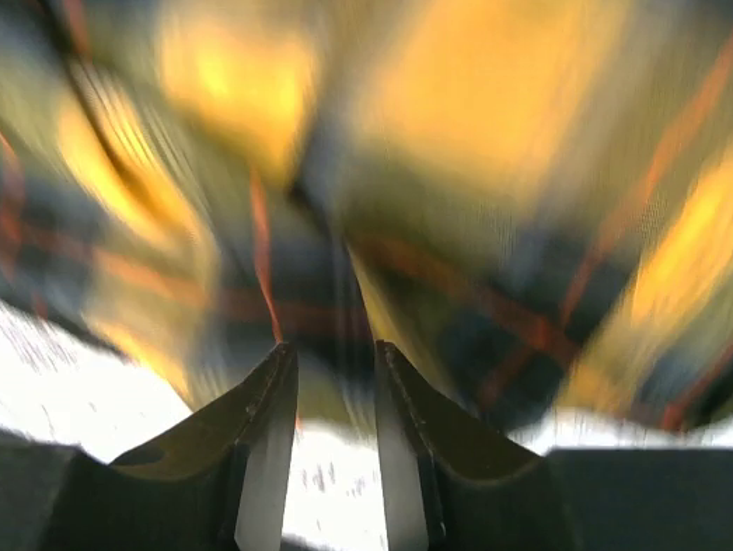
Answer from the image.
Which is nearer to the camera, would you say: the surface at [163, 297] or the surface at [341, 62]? the surface at [341, 62]
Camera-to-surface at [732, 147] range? 140 mm
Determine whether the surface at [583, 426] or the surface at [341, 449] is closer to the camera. the surface at [583, 426]
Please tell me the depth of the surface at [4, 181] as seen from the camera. 208 mm
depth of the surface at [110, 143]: 185 mm
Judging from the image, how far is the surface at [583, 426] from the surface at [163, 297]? 162 mm
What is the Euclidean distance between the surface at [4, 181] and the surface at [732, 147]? 242 mm
